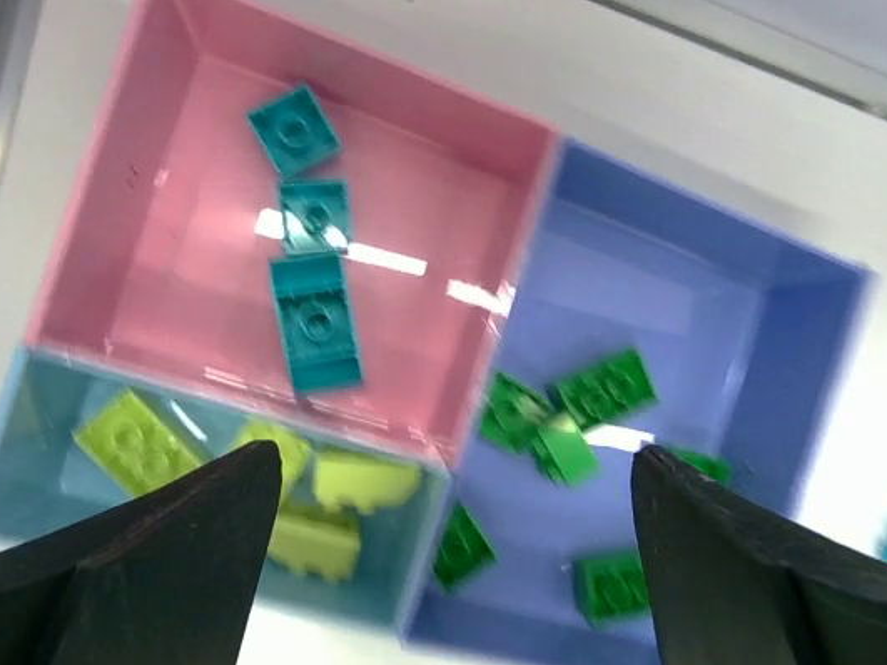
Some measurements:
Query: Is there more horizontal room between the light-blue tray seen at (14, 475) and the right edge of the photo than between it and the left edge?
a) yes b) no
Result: a)
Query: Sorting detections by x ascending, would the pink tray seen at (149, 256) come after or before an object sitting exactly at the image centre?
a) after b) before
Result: b)
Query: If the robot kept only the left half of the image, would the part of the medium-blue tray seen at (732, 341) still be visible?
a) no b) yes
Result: a)
